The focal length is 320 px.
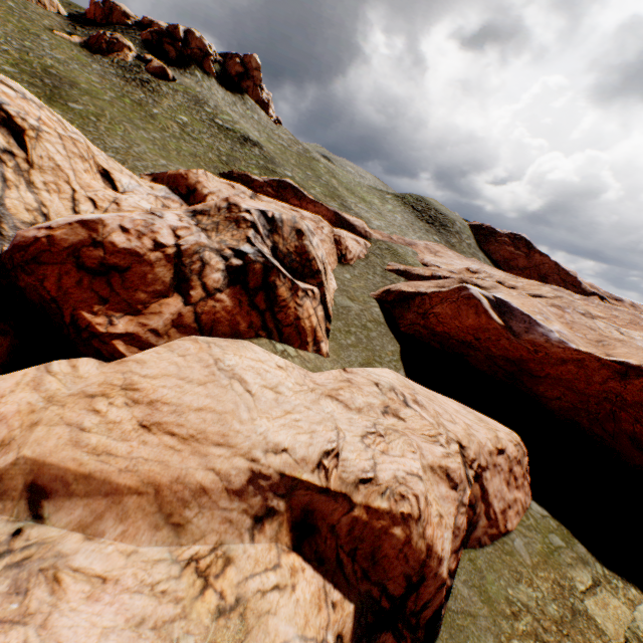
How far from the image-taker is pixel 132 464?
872 centimetres

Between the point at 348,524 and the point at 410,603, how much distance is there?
3097 mm

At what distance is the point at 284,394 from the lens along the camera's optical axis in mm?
12664

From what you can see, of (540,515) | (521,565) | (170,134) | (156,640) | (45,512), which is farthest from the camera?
(170,134)

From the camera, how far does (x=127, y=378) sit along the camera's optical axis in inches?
416

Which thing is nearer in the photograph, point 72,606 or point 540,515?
point 72,606

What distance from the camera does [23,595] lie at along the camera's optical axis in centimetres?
625

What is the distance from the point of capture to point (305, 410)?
12.1 metres

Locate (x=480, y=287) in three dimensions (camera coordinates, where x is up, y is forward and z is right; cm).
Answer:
(267, 2555, 1265)

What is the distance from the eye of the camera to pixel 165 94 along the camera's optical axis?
43.1m

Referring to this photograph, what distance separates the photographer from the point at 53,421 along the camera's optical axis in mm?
8789

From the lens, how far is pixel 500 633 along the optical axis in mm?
11125

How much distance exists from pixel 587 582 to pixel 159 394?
1985 cm

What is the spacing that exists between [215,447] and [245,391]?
224cm

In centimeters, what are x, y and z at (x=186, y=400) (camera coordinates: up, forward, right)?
(-257, 1049, -441)

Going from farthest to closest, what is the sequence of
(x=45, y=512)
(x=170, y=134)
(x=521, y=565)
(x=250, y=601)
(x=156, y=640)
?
(x=170, y=134) > (x=521, y=565) > (x=45, y=512) > (x=250, y=601) > (x=156, y=640)

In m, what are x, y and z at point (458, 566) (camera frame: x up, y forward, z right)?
(-9.40, 12.36, 5.27)

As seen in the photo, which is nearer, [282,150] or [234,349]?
[234,349]

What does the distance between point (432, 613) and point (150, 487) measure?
9.22 m

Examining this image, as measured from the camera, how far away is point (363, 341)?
2248cm

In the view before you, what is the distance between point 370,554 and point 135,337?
10846 millimetres

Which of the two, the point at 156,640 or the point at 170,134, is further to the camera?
the point at 170,134

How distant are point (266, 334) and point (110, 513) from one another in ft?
30.9
